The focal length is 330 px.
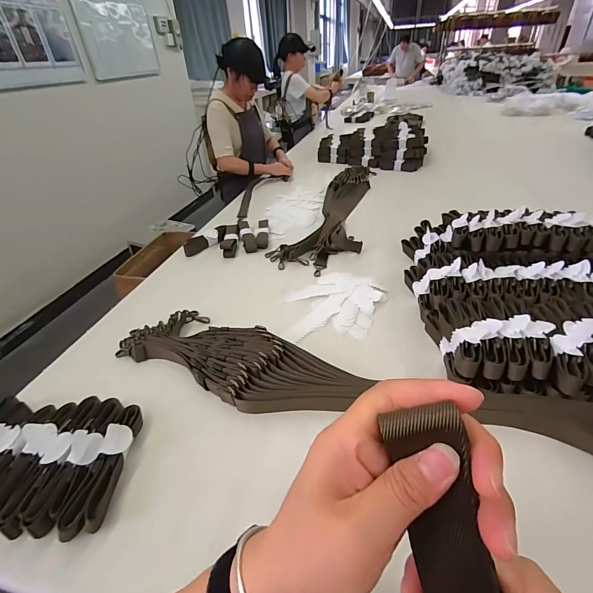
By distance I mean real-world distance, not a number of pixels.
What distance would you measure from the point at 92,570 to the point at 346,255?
2.924 ft

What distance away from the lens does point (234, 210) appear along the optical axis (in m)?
1.390

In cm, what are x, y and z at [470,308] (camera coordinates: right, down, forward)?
(35.8, 2.5, 68.2)

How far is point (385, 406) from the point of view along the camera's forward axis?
6.46 inches

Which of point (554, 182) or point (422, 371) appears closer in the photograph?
point (422, 371)

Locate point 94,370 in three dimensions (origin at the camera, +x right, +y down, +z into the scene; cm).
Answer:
(-41.6, 15.3, 68.4)

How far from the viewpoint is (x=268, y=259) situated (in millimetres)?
1046

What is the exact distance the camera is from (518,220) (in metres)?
0.885

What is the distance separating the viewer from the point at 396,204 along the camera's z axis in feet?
4.433

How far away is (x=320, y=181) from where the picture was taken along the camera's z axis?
165.0cm

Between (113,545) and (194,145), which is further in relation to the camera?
(194,145)

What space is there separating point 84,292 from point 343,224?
1866 mm

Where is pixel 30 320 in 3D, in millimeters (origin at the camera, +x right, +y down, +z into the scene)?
(-1628, 144, 2029)

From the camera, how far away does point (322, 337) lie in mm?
737

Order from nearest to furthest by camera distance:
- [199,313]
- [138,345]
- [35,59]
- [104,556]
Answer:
[104,556], [138,345], [199,313], [35,59]

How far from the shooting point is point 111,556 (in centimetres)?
42.9

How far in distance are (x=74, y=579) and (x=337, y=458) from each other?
1.546 ft

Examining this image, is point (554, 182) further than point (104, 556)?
Yes

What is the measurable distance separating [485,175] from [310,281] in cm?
123.8

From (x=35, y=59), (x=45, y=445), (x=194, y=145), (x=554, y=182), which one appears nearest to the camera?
(x=45, y=445)

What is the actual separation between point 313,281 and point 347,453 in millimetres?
784

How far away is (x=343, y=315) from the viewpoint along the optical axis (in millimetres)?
793

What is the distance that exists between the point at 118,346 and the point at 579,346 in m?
0.895
